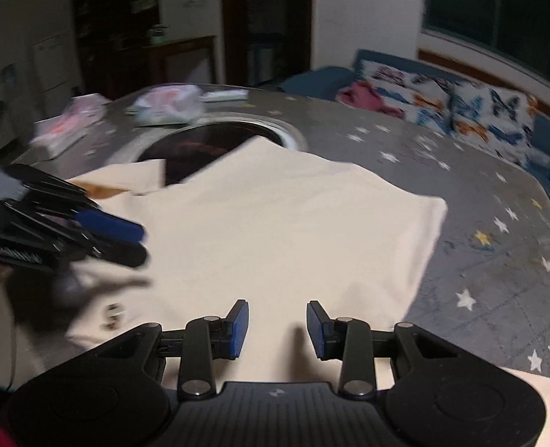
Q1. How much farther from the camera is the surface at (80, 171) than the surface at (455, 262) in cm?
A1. 15.1

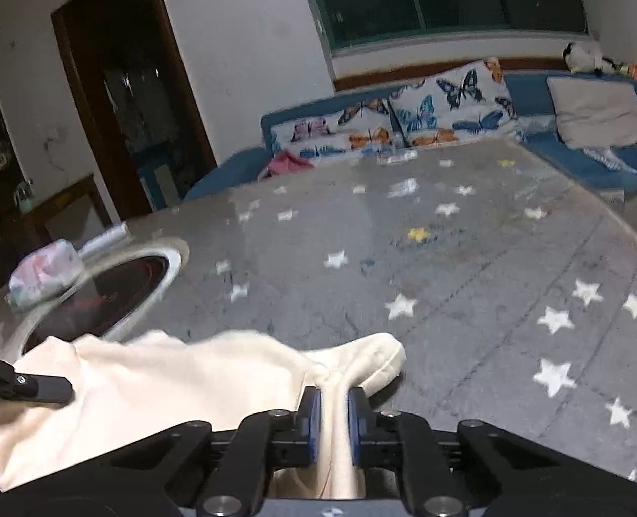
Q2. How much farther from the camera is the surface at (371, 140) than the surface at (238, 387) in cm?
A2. 157.6

